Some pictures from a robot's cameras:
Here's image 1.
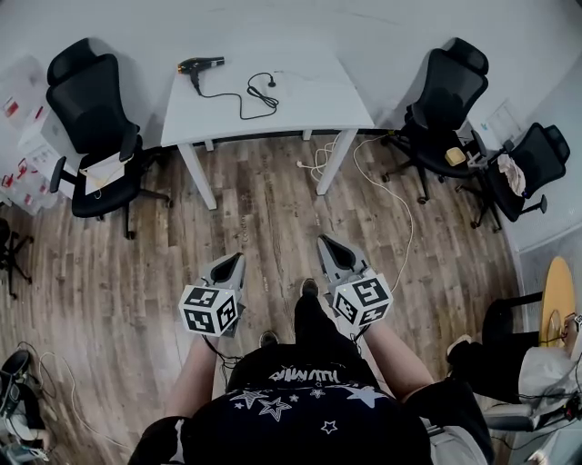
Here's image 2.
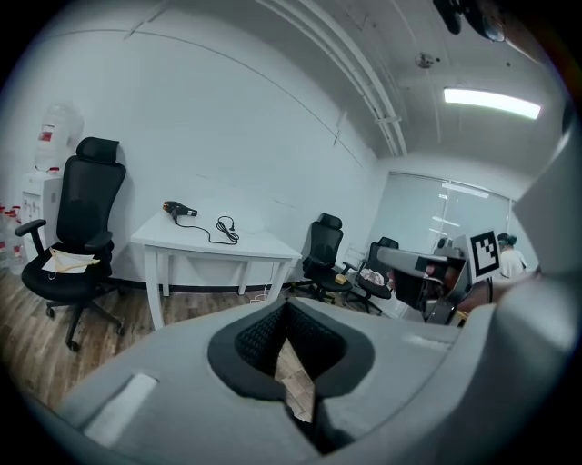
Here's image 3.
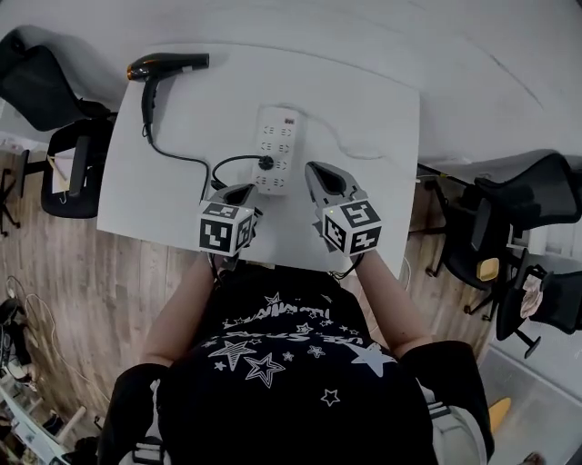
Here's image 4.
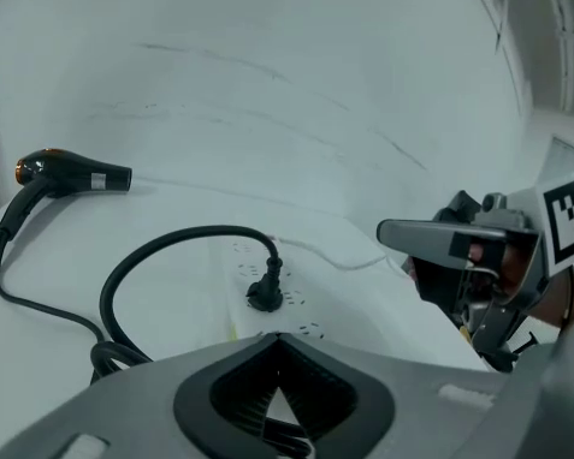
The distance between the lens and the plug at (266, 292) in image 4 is 0.16 metres.
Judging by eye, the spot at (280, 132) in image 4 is 0.44 metres from the camera.
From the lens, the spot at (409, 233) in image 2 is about 1.98 metres away.
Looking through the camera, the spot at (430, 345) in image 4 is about 0.22 metres away.
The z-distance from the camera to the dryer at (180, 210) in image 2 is 0.79 metres.
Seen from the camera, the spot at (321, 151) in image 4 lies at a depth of 0.50 metres.
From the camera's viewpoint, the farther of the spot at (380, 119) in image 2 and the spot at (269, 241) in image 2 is the spot at (380, 119) in image 2.
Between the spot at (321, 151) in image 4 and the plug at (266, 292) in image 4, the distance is 0.45 metres.
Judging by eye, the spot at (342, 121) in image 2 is 1.55 metres from the camera.
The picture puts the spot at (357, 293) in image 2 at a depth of 2.15 metres.
